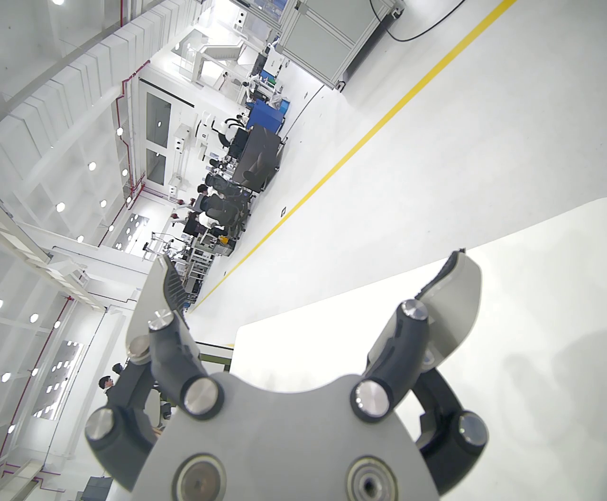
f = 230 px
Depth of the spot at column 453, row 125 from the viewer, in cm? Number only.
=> 107.9
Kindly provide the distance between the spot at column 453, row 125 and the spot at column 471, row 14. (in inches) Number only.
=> 33.3
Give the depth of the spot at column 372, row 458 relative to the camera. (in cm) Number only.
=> 4.4
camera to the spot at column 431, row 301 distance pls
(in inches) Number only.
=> 3.1
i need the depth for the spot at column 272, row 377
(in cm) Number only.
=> 53.4
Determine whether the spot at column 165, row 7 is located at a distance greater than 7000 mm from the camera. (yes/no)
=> no
